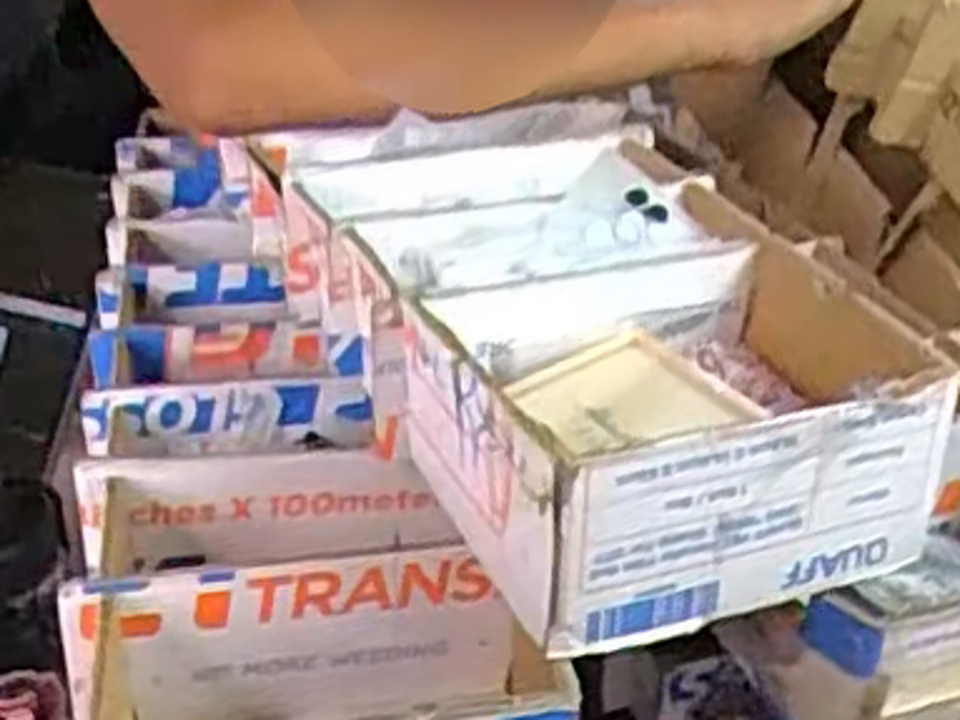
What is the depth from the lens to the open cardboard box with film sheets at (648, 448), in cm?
56.9
